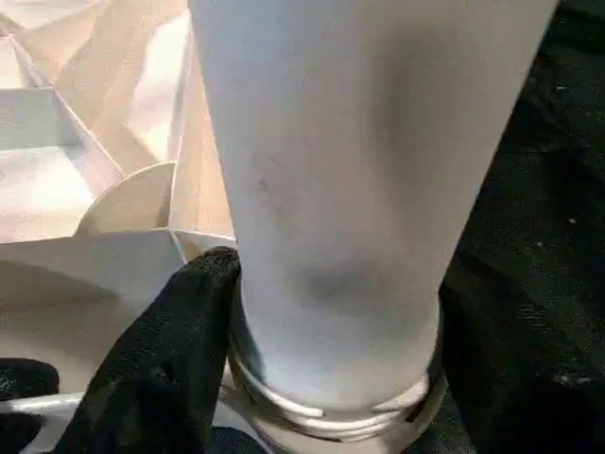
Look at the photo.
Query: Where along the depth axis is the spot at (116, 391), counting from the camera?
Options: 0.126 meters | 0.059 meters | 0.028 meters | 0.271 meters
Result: 0.059 meters
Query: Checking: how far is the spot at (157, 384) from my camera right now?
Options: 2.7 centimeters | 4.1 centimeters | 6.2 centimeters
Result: 6.2 centimeters
